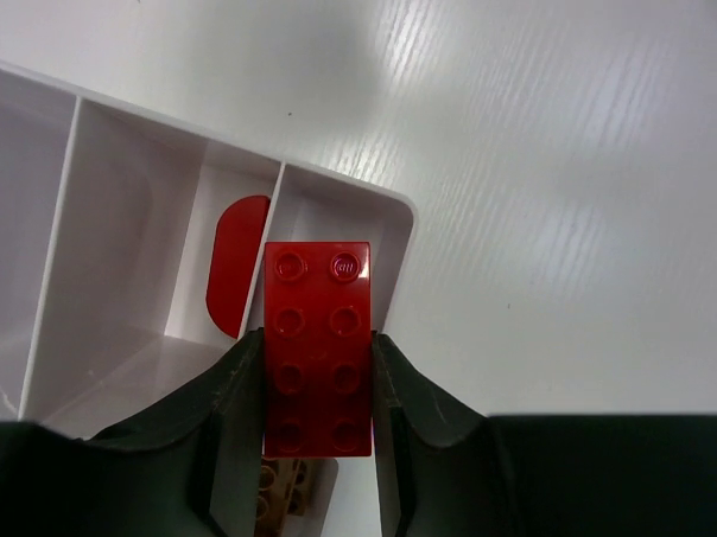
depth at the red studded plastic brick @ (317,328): 5.4 in.
